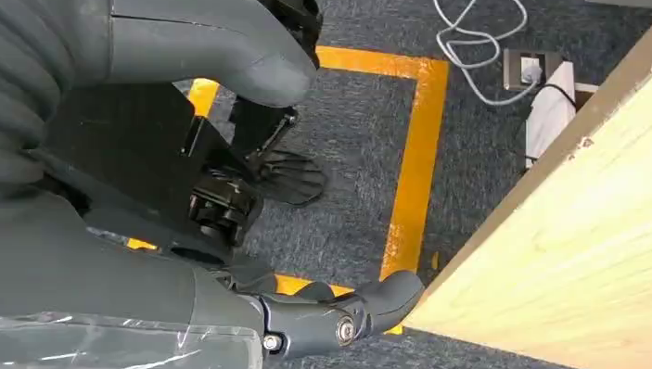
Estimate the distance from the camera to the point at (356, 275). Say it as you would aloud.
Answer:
seventy-six centimetres
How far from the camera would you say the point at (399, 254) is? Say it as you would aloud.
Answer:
seventy-eight centimetres
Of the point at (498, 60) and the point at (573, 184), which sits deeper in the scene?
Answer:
the point at (498, 60)
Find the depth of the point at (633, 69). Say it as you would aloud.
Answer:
twelve centimetres
